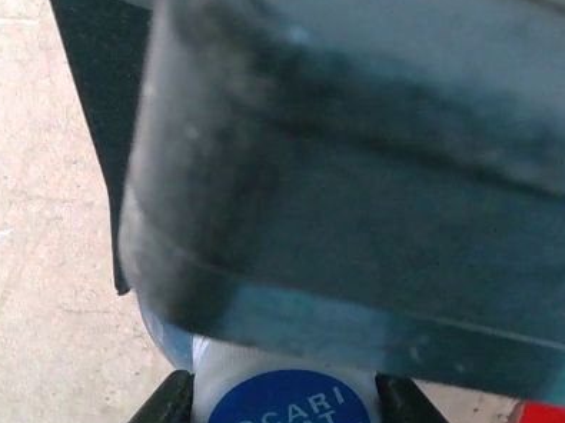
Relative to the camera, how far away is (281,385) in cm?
8.2

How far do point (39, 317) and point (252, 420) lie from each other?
171 millimetres

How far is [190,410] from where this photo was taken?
8.5 cm

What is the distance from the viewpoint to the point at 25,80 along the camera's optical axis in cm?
21.0

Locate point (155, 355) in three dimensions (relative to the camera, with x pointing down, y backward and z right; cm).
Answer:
(6.3, -24.6, -5.6)

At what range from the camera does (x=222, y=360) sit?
8.5cm

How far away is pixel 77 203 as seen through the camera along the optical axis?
224 millimetres

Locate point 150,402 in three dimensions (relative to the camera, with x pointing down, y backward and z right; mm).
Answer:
(27, -80, -19)

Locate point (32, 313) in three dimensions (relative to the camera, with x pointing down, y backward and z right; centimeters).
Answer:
(4.1, -22.4, -10.1)

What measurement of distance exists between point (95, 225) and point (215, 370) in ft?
0.520

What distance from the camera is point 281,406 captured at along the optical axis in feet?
0.273

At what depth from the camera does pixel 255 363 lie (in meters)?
0.082

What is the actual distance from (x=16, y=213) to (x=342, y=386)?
0.176m

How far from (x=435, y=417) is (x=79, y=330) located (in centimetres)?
19.1

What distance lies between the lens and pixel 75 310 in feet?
0.756

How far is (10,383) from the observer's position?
226 millimetres
